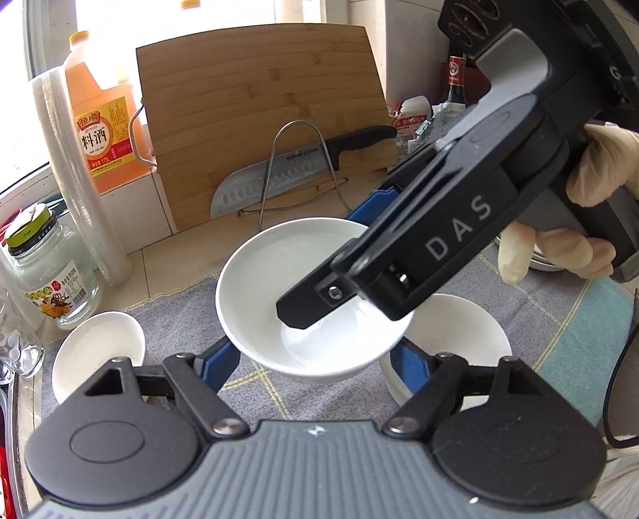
Question: Camera distance of point (x=290, y=132)? [mm] No need to be exact. Just the number.
Answer: 357

Question: Out of point (x=391, y=148) and point (x=538, y=295), which one is the farther away?
Answer: point (x=391, y=148)

Question: Depth to point (x=209, y=88), please. [mm] No need to be exact. Just the number.
Answer: 301

Question: How far is point (x=395, y=153) from where the picture was taken? [mm] No need to be exact. Just the number.
Answer: 447

Question: From where this photo was taken, how far away is point (x=241, y=385)? [mm] No need to be exact. Just the number.
Answer: 242

Question: Point (x=447, y=363) closer than 40mm to the lens?
Answer: No

Question: How far are point (x=290, y=132) and point (x=241, y=385) from each other? [mm] No need to be exact. Just the number.
Answer: 303

